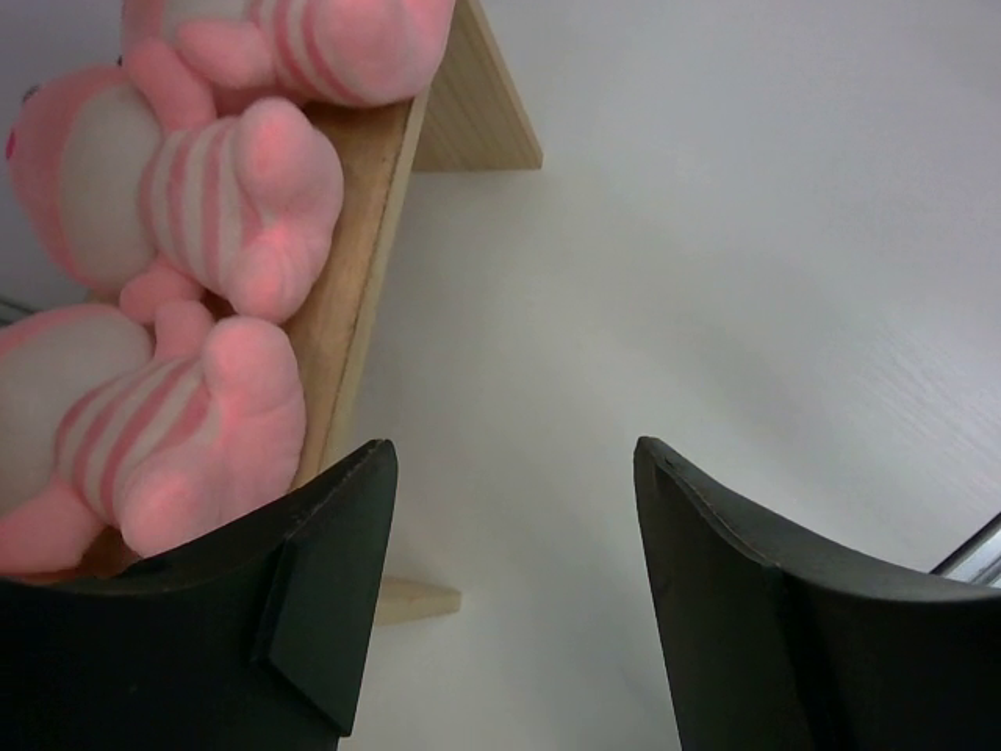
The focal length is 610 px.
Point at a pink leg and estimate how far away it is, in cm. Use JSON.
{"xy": [50, 531], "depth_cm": 23.6}
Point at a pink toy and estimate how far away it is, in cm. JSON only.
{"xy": [182, 445], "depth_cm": 23.0}
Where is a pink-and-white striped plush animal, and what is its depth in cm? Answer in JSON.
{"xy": [355, 53], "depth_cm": 27.2}
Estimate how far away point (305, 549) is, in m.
0.09
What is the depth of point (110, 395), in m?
0.25
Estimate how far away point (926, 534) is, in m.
0.39
